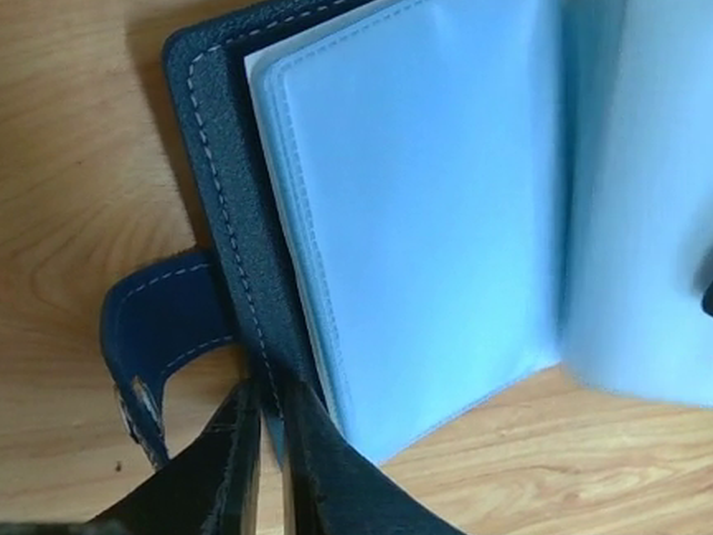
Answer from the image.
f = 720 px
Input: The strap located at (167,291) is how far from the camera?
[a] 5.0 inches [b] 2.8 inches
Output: a
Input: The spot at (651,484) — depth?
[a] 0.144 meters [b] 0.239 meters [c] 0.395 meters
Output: b
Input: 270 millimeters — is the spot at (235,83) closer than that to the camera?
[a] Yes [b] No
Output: a
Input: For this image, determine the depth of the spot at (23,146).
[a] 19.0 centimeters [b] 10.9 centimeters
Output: b
